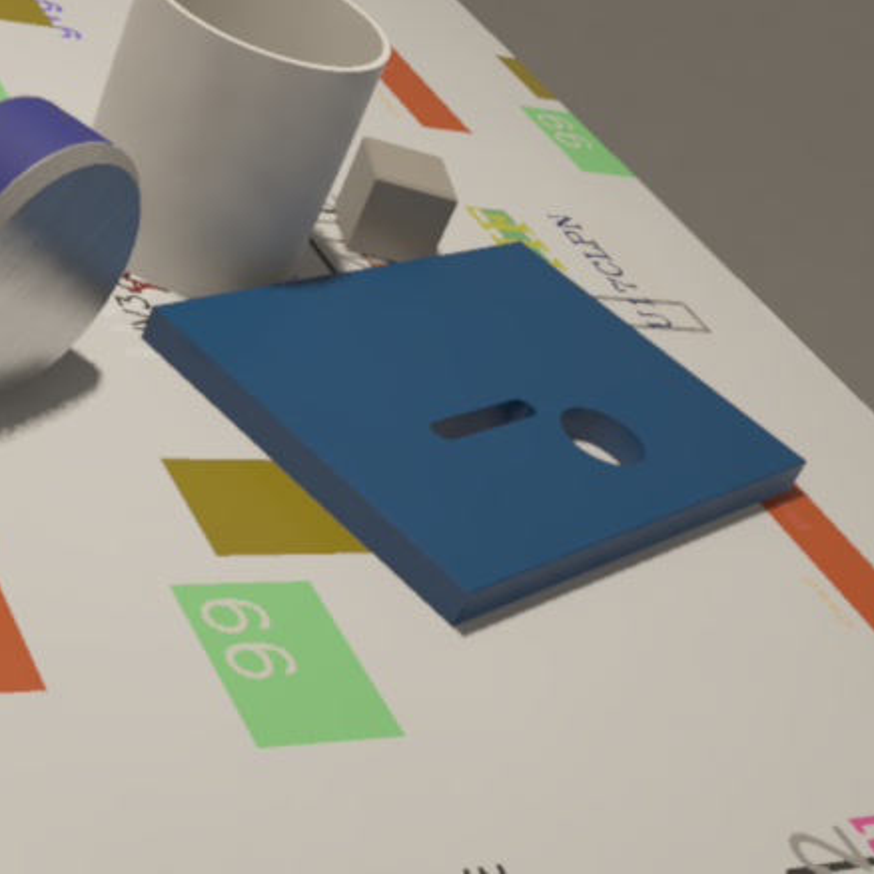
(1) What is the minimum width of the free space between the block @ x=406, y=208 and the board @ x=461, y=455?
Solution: 0.005 meters
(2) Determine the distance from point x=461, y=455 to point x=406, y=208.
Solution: 0.144 meters
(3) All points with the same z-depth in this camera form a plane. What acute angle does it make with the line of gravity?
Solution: 29 deg
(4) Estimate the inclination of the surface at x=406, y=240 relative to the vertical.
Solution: 0 deg
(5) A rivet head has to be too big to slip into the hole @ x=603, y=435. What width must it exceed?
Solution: 0.032 meters
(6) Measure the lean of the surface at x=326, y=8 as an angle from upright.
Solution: 0 deg
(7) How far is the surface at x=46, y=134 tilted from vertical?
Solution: 83 deg
